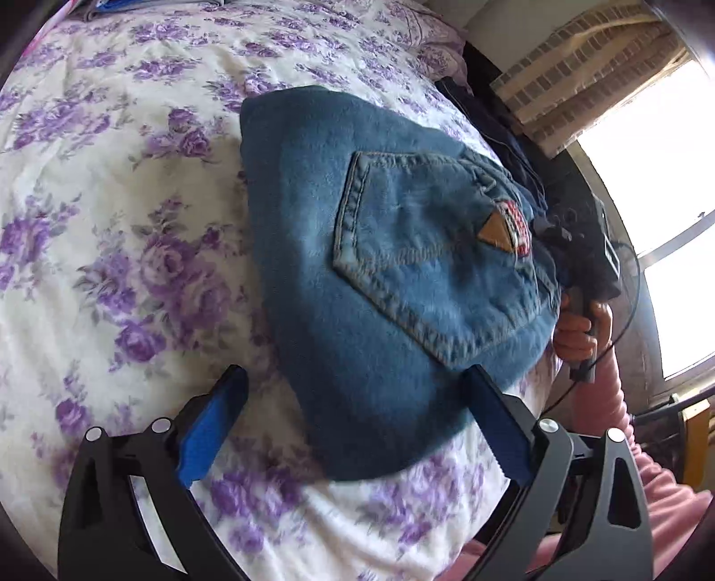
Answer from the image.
Range to the folded blue denim pants near column 371, row 277? Answer in cm. Tell me briefly.
Looks like 9.9 centimetres.

how much behind pixel column 253, row 357 is pixel column 455, row 443
Answer in cm. Tell me briefly.
I'd say 2.9 centimetres.

What depth does the camera see pixel column 249, row 113 at? Answer in cm. Tell me briefly.
It's 10.3 centimetres away.

What's the 3D distance the folded blue denim pants near column 371, row 277 to pixel column 249, row 113? Answer in cm. Tell me briefly.
9.7 centimetres

Say the depth of pixel column 262, row 361. Answer in cm. Tell me briefly.
The camera is 10.2 centimetres from pixel column 262, row 361.

If I'm looking through this camera, how far away is pixel column 284, row 308? Answer in cm. Tell me briefly.
Approximately 9.2 centimetres.

Taking depth into account, what's the distance between pixel column 284, row 308 and pixel column 418, row 223? Answer in cm. Tell me briefly.
Straight line: 7.0 centimetres.

From where this photo was taken, how far away is pixel column 325, row 418? Answer in cm. Tell me briefly.
It's roughly 9.1 centimetres from the lens.

